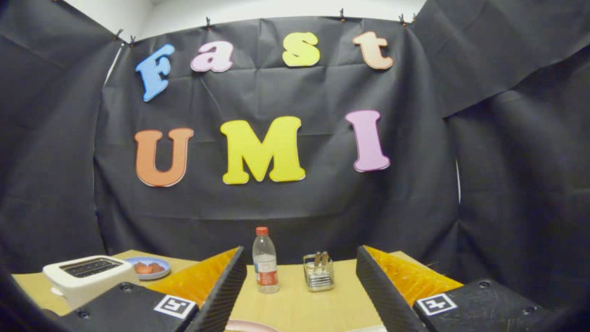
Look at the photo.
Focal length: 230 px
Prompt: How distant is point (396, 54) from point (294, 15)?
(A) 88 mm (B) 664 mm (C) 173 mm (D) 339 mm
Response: B

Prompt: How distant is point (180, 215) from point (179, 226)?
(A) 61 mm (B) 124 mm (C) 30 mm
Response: A

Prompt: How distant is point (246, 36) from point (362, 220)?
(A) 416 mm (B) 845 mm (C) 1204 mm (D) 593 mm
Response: C

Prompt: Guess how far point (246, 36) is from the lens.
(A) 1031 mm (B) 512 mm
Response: A

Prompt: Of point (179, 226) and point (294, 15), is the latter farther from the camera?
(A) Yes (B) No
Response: A

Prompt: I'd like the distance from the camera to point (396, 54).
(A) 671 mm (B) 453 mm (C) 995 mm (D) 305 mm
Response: C

